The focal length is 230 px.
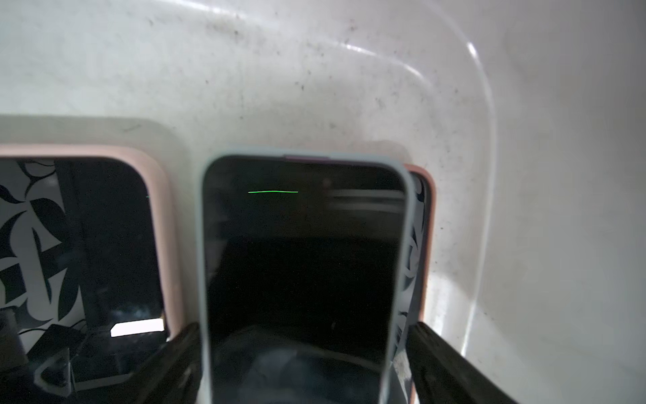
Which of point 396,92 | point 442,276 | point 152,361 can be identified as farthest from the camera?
point 442,276

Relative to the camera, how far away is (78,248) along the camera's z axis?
3.01 inches

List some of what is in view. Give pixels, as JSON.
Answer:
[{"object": "blue-cased phone", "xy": [304, 261]}]

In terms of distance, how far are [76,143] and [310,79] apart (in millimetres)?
83

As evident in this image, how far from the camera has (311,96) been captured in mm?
87

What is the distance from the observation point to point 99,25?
70mm

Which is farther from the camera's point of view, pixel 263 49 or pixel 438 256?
pixel 438 256

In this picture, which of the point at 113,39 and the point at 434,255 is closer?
the point at 113,39

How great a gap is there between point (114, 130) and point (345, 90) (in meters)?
0.08

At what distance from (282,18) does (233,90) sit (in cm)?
2.9

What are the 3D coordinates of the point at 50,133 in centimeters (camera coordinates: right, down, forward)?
(-8.7, -2.1, 7.4)

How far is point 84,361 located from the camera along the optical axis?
8.3cm

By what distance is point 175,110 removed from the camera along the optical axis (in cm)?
7.9

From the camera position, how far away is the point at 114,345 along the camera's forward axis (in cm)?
8.4

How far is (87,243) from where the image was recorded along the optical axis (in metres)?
0.08

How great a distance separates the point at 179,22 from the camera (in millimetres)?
74

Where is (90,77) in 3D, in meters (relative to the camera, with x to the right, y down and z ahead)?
(-0.072, -0.037, 0.072)
